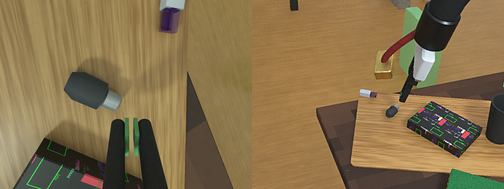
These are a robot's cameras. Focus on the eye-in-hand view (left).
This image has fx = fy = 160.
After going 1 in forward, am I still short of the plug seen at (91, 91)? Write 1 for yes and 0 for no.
0

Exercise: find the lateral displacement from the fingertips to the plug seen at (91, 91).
Left by 2.5 cm

